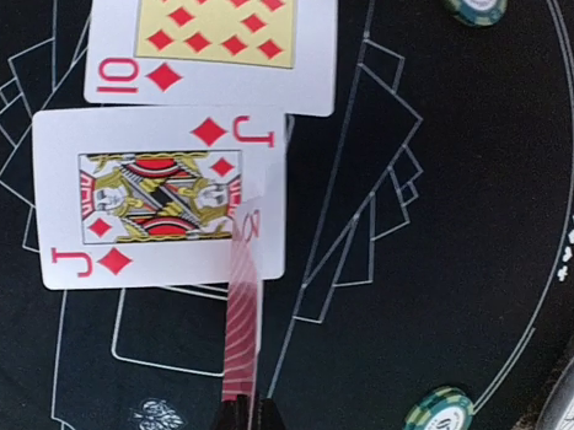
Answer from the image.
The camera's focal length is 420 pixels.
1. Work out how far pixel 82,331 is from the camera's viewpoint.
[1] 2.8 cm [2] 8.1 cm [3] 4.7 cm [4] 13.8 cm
4
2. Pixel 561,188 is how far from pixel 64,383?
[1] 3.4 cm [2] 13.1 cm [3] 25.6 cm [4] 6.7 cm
3
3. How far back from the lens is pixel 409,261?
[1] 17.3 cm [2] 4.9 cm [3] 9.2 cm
1
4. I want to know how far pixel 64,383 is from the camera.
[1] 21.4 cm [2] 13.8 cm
2
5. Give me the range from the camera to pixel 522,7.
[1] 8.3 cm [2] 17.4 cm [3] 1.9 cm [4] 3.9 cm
2
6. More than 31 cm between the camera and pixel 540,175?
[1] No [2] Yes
1
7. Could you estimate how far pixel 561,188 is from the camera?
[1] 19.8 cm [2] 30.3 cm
1
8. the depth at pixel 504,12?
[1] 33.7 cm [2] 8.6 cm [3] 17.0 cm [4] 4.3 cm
3
